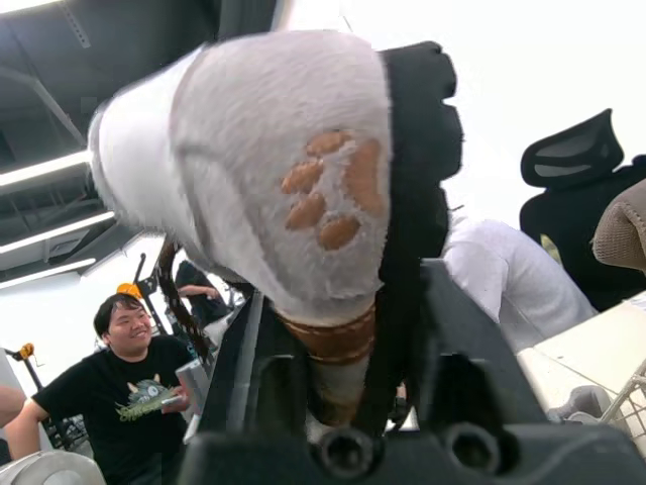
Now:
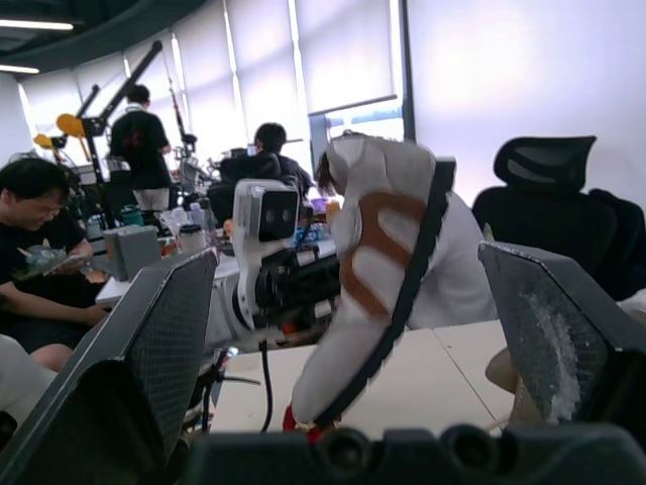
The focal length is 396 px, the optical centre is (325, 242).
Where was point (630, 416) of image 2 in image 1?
on the gripper
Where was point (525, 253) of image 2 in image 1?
on the gripper
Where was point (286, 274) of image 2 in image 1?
moved
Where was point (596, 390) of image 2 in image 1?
on the gripper
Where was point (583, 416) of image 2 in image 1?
on the gripper
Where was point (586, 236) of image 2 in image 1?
out of view
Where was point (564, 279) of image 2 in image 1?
on the gripper
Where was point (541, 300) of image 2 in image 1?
on the gripper
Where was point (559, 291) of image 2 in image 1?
on the gripper
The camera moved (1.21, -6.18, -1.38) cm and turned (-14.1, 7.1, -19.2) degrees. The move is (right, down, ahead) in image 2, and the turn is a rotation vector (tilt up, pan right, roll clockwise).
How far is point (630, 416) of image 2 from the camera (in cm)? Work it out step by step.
In image 1: it moves with the camera, so can't triangulate
Depth ≈ 6.0 cm
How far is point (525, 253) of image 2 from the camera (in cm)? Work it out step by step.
In image 1: it moves with the camera, so can't triangulate
Depth ≈ 8.1 cm
